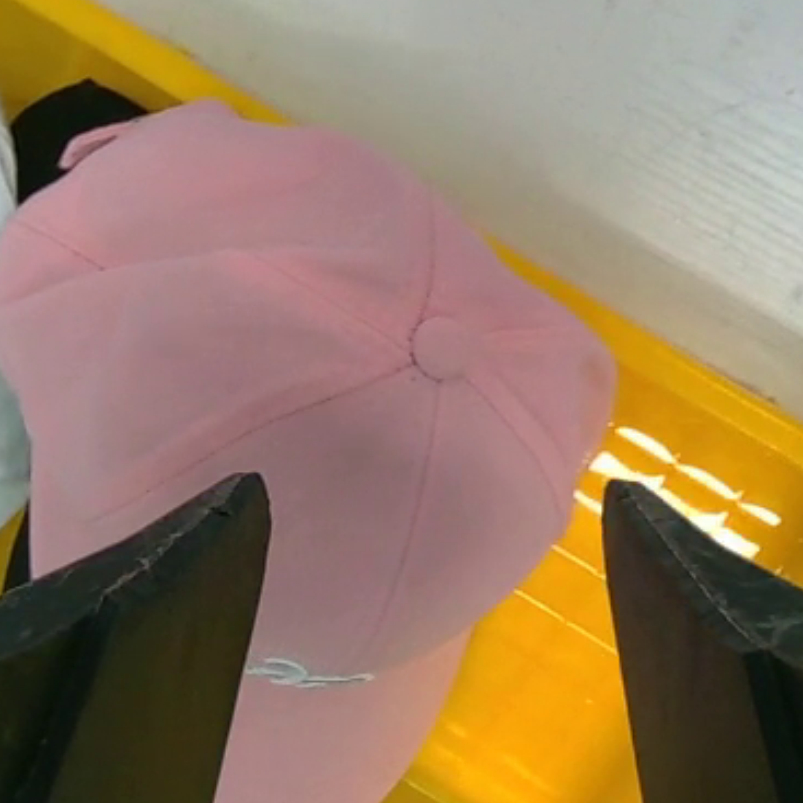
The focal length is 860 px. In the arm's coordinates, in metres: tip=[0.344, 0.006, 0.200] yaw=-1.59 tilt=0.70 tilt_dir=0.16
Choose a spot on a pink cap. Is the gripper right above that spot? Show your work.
Pink cap: pixel (283, 438)
Going straight down, the gripper lands at: (477, 427)
Gap right in the picture ~ -0.043 m
Gap up in the picture ~ -0.002 m
Picture right, in the arm's axes = (cos(yaw), sin(yaw)) = (cos(-1.59), sin(-1.59)) = (-0.019, -1.000)
Picture up, in the arm's axes = (-sin(yaw), cos(yaw)) = (1.000, -0.019)
Move = gap right * picture right + gap up * picture up = -0.043 * (-0.019, -1.000) + (-0.002) * (1.000, -0.019) = (-0.001, 0.043) m
New position = tip + move = (0.344, 0.006) + (-0.001, 0.043) = (0.343, 0.049) m
Distance to move = sqrt((-0.001)**2 + 0.043**2) = 0.043 m
Lined up (within 0.02 m)? 0.043 >= 0.02, so no
